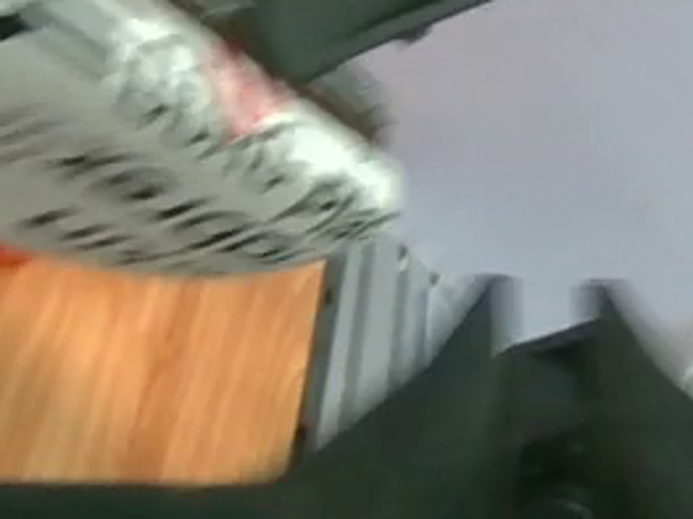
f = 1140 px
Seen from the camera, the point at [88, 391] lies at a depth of 460 mm.
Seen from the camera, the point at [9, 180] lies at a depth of 185 mm.
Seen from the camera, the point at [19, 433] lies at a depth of 423 mm.
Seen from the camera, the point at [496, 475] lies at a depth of 92 mm.
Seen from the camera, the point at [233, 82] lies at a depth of 183 mm.
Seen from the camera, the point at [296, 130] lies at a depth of 194 mm.
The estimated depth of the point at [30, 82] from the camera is 168 mm.
